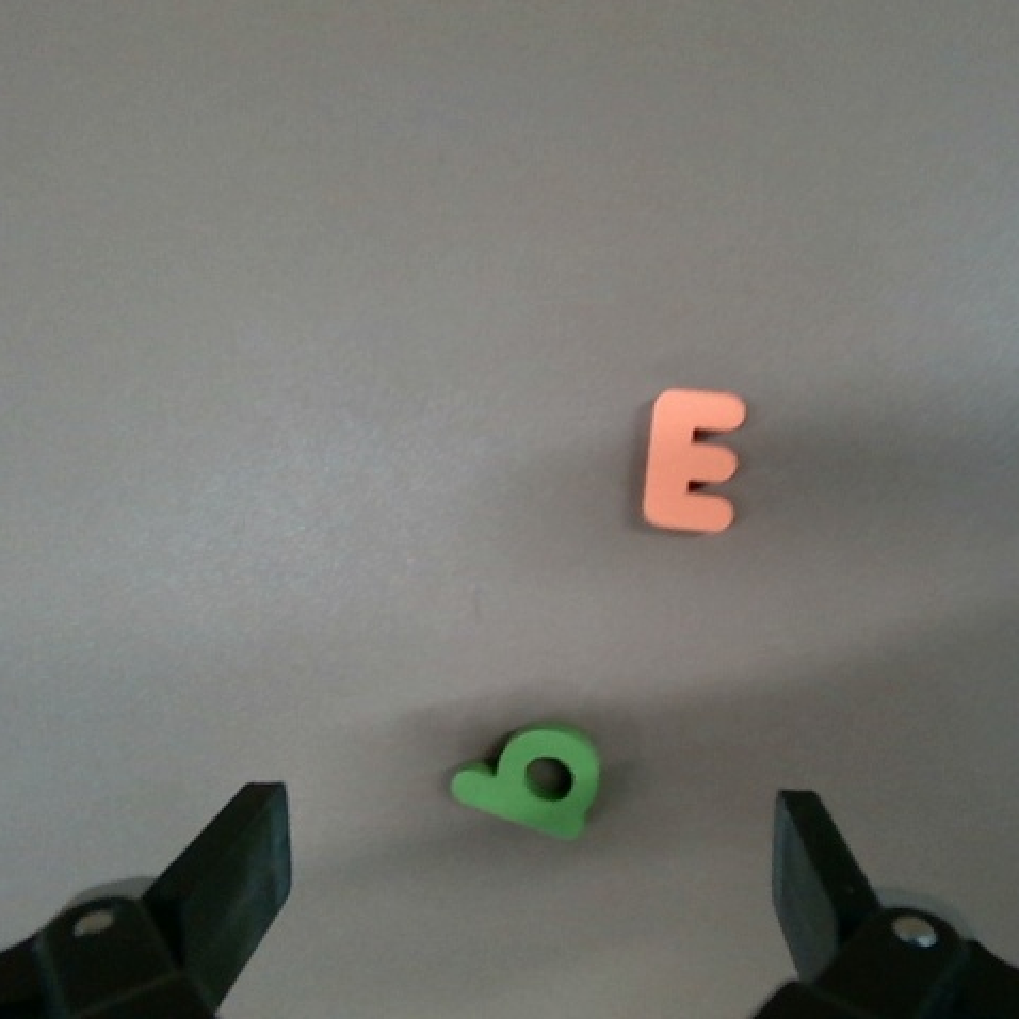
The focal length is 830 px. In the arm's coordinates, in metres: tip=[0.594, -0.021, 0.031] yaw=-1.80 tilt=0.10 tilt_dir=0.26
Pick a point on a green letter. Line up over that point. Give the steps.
Green letter: pixel (529, 779)
Going straight down, the gripper lands at: (549, 772)
Gap right in the picture ≈ -0.005 m
Gap up in the picture ≈ -0.001 m
Picture right, in the arm's axes = (cos(yaw), sin(yaw)) = (cos(-1.80), sin(-1.80)) = (-0.227, -0.974)
Picture up, in the arm's axes = (-sin(yaw), cos(yaw)) = (0.974, -0.227)
Move = gap right · picture right + gap up · picture up = -0.005 · (-0.227, -0.974) + (-0.001) · (0.974, -0.227) = (0.000, 0.005) m
Target = tip + move = (0.594, -0.021) + (0.000, 0.005) = (0.594, -0.016) m
Distance to move = √(0.000² + 0.005²) = 0.005 m
Already lined up (within 0.02 m)? 0.005 < 0.02, so yes
